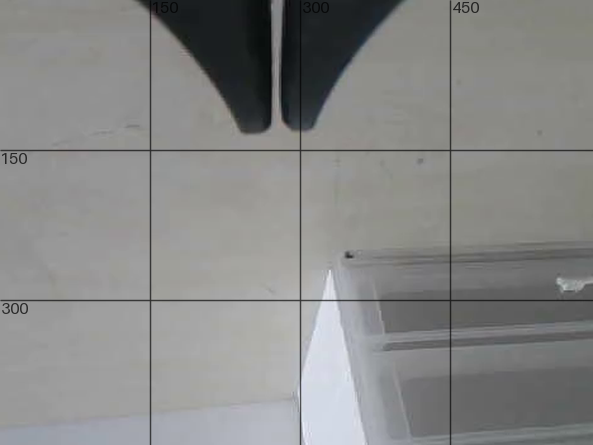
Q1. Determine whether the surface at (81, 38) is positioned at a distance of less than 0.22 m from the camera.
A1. no

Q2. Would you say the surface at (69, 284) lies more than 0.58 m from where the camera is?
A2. no

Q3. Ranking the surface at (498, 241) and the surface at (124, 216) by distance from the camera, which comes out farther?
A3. the surface at (498, 241)

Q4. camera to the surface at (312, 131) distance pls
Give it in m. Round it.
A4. approx. 0.37 m

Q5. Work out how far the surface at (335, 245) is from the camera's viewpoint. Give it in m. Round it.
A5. approx. 0.46 m

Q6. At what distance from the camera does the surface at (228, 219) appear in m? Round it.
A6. approx. 0.42 m

